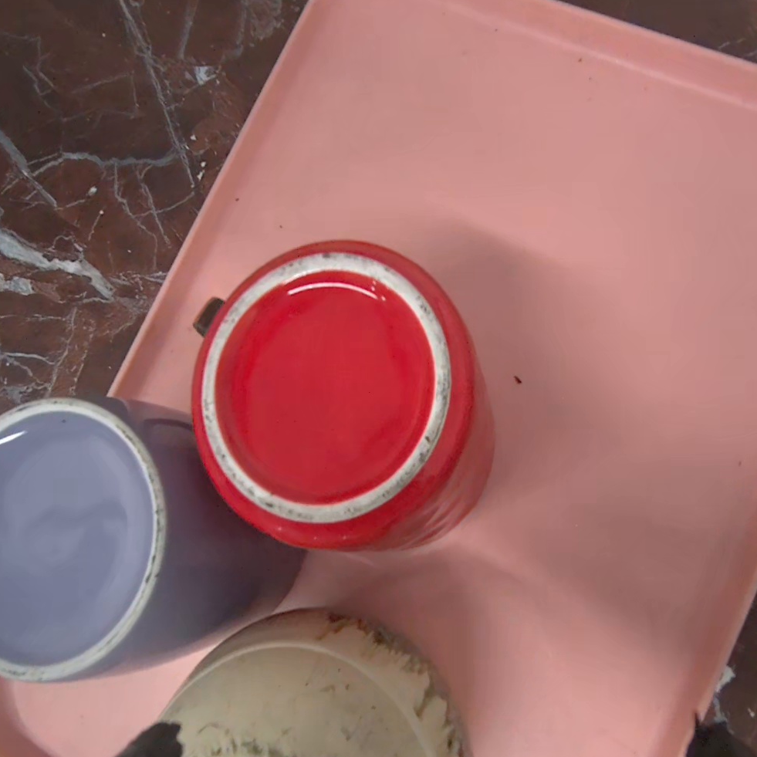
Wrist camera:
**Question:** If one sentence says the pink tray at (x=630, y=226) is not left of centre and another says the pink tray at (x=630, y=226) is not right of centre, which sentence is wrong, the second or the first? Return JSON.
**Answer:** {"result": "the second"}

**Question:** Say someone nudges the pink tray at (x=630, y=226) straight toward the middle of the picture. Would it slide left or right? Return JSON.
**Answer:** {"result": "left"}

